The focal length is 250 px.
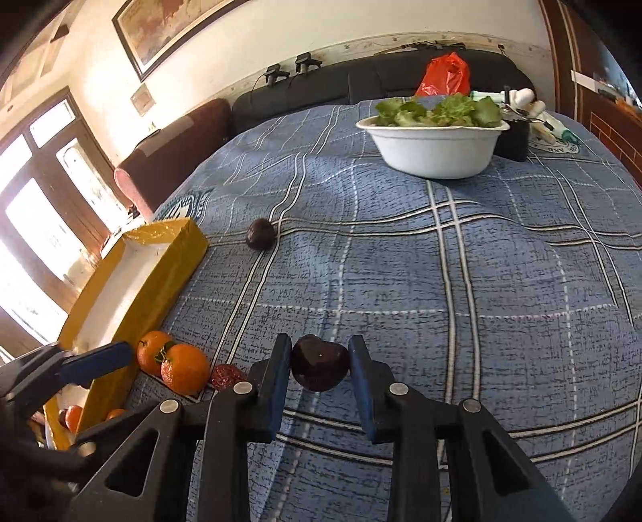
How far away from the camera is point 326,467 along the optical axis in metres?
0.097

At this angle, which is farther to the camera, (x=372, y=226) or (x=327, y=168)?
(x=327, y=168)

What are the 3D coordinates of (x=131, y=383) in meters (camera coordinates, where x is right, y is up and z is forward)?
(-0.171, -0.098, 0.165)

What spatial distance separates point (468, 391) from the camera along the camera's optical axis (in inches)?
3.82

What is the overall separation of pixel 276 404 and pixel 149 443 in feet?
0.146

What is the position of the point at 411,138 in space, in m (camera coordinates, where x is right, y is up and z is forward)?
(0.072, 0.106, 0.157)

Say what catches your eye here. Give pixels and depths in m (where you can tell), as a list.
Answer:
- red bag (443,76)
- yellow tray (168,273): 0.207 m
- blue checked tablecloth (482,289): 0.129 m
- dark plum (320,368): 0.107 m

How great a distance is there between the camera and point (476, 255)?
14.1 centimetres

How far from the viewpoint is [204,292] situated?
8.35 inches

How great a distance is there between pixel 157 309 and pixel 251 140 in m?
0.431

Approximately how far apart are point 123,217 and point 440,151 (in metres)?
3.498

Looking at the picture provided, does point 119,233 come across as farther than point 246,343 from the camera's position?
Yes

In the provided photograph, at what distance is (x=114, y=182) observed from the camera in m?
2.182

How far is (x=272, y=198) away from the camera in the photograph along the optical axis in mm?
271

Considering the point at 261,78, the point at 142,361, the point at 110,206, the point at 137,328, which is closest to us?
the point at 142,361

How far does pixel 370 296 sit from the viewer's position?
151 mm

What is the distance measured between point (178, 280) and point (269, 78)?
1.531 meters

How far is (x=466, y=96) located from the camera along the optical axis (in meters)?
0.168
